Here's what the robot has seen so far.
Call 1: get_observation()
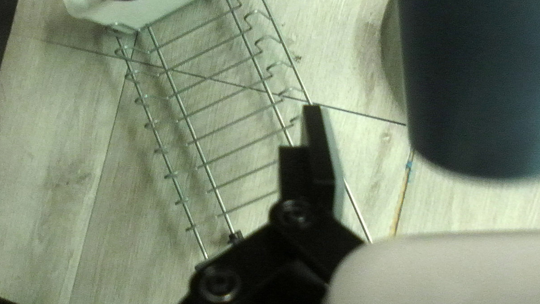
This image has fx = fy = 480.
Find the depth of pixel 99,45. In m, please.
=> 0.535 m
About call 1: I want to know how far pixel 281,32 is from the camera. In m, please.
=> 0.487 m
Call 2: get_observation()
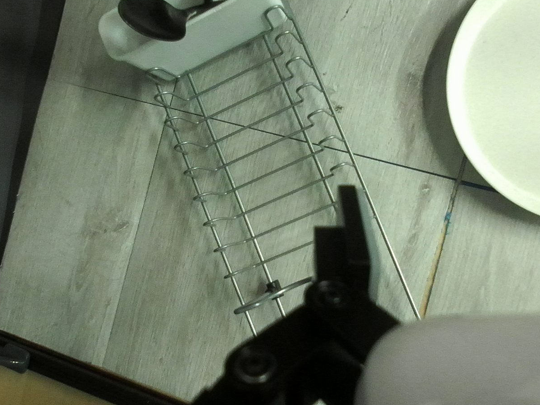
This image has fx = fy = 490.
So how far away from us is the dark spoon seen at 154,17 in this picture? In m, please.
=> 0.375 m
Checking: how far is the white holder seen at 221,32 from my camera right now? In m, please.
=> 0.456 m
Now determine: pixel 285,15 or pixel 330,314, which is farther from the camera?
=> pixel 285,15
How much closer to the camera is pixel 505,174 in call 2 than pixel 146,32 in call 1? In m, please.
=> 0.086 m
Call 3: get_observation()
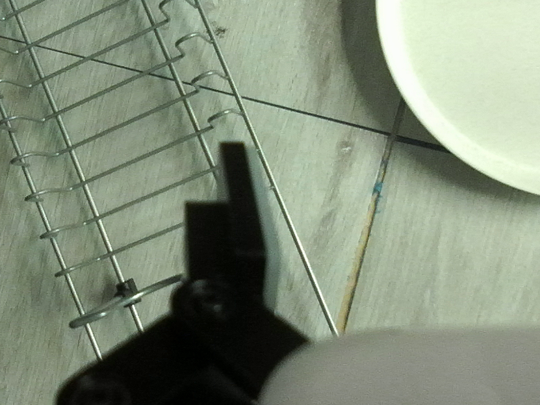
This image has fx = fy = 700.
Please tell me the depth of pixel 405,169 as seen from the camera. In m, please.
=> 0.476 m
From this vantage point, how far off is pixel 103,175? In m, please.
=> 0.488 m
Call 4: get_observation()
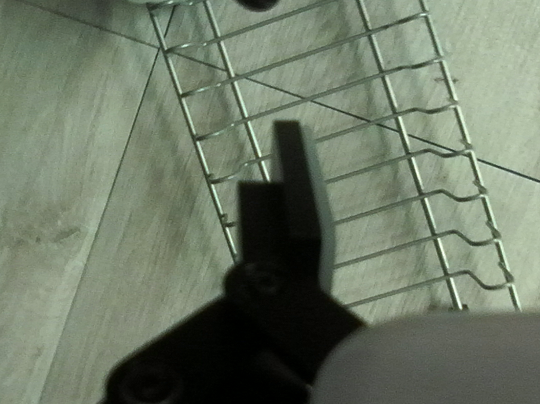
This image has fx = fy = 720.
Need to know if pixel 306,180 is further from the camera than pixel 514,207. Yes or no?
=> no
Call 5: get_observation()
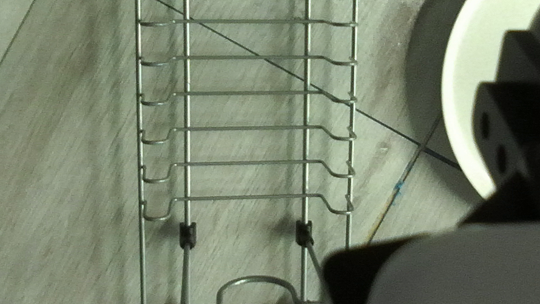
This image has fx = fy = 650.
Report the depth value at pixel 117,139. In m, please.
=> 0.497 m
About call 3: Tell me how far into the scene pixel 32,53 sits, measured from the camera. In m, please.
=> 0.486 m
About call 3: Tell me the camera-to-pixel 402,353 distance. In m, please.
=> 0.081 m
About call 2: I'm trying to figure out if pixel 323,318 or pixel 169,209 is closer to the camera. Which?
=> pixel 323,318
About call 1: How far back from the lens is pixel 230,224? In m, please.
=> 0.499 m
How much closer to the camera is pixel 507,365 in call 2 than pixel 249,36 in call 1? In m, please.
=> 0.425 m
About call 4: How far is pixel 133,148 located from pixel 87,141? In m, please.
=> 0.032 m
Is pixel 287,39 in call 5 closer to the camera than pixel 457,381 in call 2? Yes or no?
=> no
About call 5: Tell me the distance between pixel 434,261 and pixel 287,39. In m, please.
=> 0.422 m
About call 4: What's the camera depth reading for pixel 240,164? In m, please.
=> 0.466 m
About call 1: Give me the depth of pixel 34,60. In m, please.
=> 0.555 m
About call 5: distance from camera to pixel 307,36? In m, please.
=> 0.483 m
